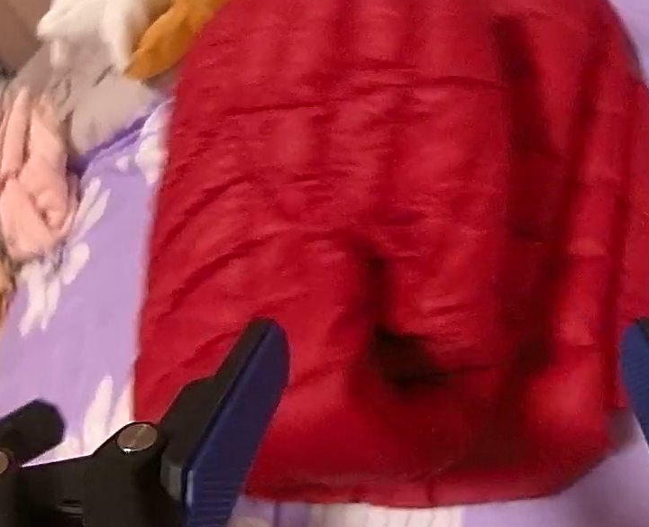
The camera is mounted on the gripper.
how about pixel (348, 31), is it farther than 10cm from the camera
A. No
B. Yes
B.
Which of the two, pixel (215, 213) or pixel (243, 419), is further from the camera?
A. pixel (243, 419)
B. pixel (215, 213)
B.
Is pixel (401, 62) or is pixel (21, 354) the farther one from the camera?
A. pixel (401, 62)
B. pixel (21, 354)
B.
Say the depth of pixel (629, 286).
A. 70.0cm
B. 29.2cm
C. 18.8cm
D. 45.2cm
C.
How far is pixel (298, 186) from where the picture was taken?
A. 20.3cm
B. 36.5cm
A.
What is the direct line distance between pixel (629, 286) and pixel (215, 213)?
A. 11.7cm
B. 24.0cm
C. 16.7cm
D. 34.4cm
C.
